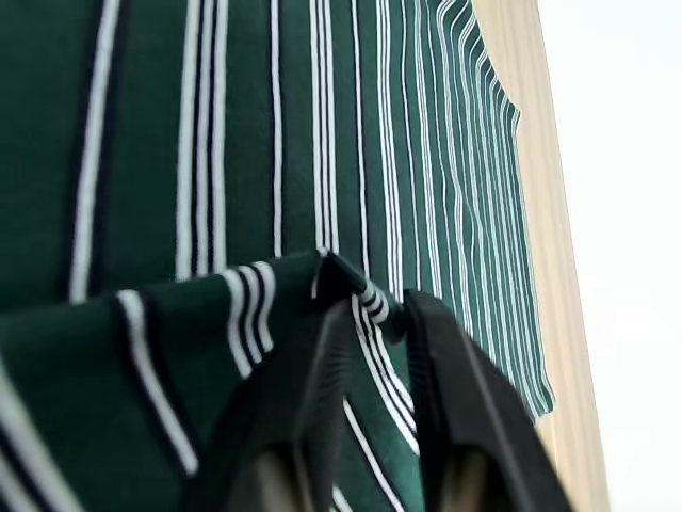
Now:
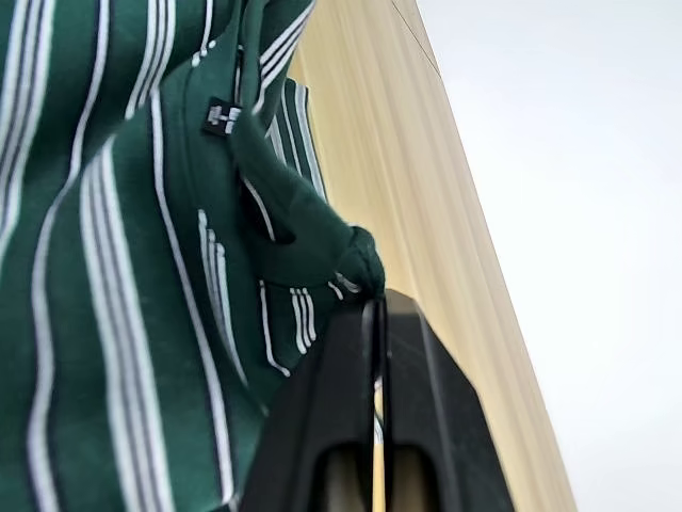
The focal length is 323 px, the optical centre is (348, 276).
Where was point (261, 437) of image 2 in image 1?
on the gripper
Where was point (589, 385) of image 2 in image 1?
[664, 375]
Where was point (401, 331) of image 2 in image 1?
on the gripper
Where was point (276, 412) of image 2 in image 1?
on the gripper
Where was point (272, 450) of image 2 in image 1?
on the gripper
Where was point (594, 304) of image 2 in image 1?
out of view
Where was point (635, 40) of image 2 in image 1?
out of view
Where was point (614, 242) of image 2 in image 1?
out of view
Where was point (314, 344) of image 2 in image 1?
on the gripper
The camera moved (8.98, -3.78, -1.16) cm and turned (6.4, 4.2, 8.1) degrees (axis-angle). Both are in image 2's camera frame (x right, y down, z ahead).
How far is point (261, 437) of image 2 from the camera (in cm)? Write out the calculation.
Same point in image 1: it moves with the camera, so can't triangulate
Depth ≈ 5.7 cm
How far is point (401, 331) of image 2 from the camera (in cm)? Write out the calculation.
Same point in image 1: it moves with the camera, so can't triangulate
Depth ≈ 6.9 cm
